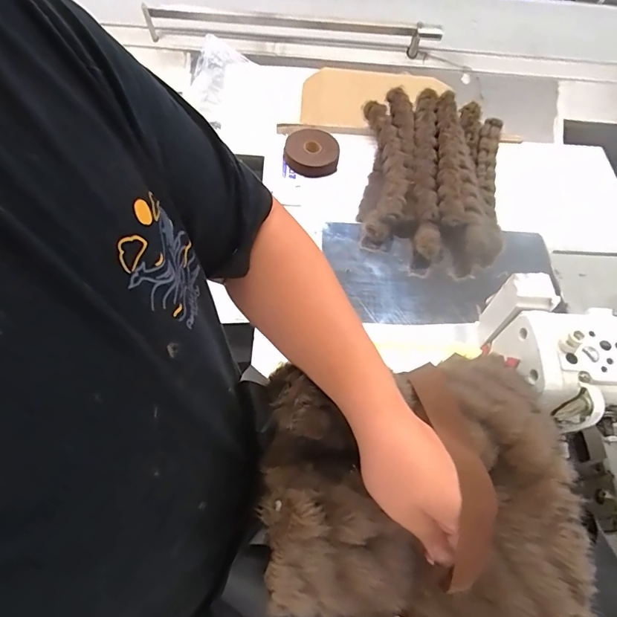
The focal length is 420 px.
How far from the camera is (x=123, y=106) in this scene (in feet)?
0.822

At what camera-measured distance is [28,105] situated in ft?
0.683

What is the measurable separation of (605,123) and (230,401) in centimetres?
147.3

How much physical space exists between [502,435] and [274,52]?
1280 millimetres

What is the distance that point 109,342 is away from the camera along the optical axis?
239 mm

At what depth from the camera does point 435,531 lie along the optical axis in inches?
12.86

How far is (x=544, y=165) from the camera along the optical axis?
1.039 m

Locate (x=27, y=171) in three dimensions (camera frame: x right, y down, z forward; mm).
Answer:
(-138, -67, 206)

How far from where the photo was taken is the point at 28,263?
0.656ft

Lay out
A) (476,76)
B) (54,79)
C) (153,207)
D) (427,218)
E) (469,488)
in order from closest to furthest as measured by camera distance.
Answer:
(54,79), (153,207), (469,488), (427,218), (476,76)

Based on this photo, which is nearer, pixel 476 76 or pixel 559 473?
pixel 559 473

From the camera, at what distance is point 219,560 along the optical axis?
1.292ft

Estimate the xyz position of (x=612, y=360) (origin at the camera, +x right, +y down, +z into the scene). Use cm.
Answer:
(31.6, 5.4, 43.6)

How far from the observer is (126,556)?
267 mm

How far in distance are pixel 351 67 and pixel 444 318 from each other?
885mm

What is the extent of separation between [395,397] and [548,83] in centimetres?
133.0

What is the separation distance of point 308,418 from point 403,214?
557 millimetres

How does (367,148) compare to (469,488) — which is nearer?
(469,488)

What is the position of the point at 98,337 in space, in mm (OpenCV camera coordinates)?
(-116, 16, 232)

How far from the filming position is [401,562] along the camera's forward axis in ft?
1.156

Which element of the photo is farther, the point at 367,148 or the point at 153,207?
the point at 367,148

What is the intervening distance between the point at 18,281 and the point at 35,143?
0.070m

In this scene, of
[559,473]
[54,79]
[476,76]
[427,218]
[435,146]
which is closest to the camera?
[54,79]
